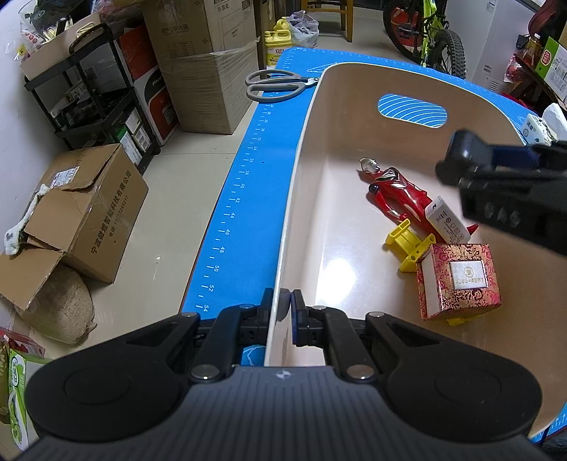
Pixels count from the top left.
Let me know the depth of the point at x=478, y=152. (Unit: cm)
Answer: 14.8 cm.
quick check: the point at x=402, y=57 or the point at x=465, y=235 closer to cam?
Answer: The point at x=465, y=235.
Tell me how far into the scene the point at x=343, y=58 sits, measured from the camera. (Unit: cm)
Answer: 45.6 cm.
Next: depth of the point at x=161, y=54 minus depth of the point at x=332, y=72. (Unit: cm)
Answer: 49.6 cm.
How far off is the point at x=406, y=278 from whoever took this picture, in cm?
Answer: 22.5 cm.
